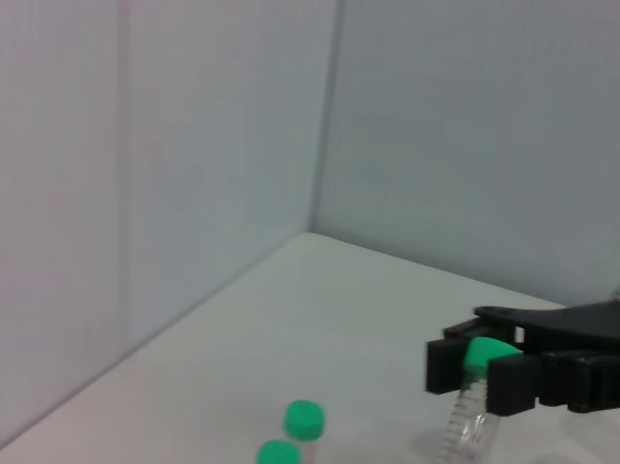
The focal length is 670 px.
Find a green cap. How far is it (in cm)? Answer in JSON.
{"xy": [305, 419], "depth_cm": 33.6}
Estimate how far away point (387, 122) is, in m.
0.80
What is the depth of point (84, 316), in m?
0.49
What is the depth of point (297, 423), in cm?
33.4
